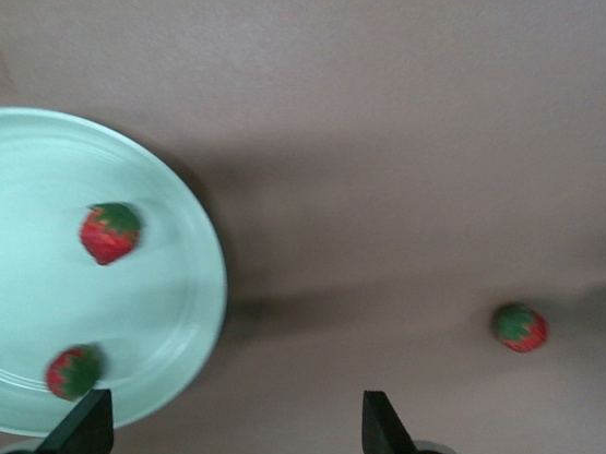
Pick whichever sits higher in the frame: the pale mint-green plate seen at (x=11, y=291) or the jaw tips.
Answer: the pale mint-green plate seen at (x=11, y=291)
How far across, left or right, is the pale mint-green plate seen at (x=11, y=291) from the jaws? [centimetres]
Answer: left 14.4 cm
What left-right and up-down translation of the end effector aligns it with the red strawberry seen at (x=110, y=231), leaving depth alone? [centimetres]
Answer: left 7.3 cm, up 6.0 cm
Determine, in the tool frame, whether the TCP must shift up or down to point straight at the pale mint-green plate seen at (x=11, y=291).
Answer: up
